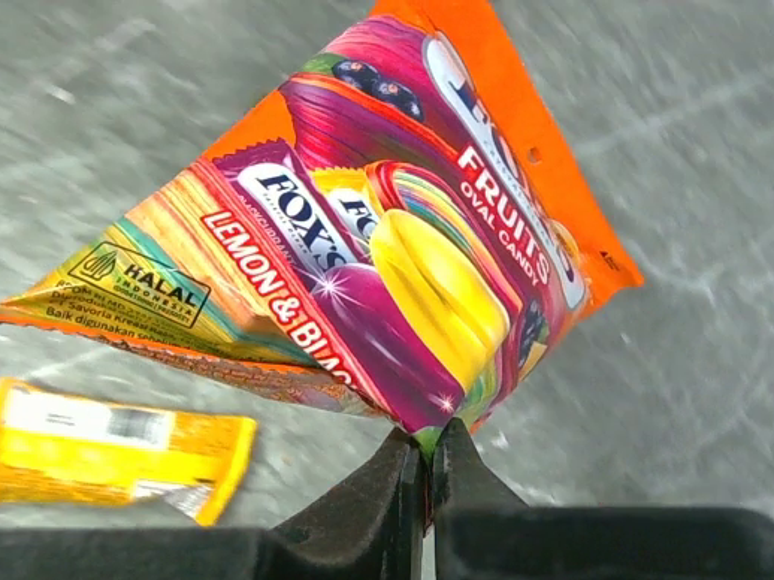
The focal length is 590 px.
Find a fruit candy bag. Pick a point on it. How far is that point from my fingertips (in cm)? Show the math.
Where the fingertips would meet: at (445, 421), depth ≈ 14.9 cm
Fruit candy bag: at (392, 238), depth ≈ 13.6 cm
Forward = object depth - fingertip depth = 13.6 - 14.9 = -1.3 cm
Right of the fingertips ≈ -1.2 cm
Down from the fingertips ≈ -4.4 cm
Total distance = √(forward² + right² + down²) = √((-1.3)² + (-1.2)² + (-4.4)²) = 4.7 cm
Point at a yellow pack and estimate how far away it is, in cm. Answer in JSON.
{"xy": [47, 447], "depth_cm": 29.6}
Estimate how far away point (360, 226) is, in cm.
13.2
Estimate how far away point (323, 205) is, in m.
0.127
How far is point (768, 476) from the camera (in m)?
0.443
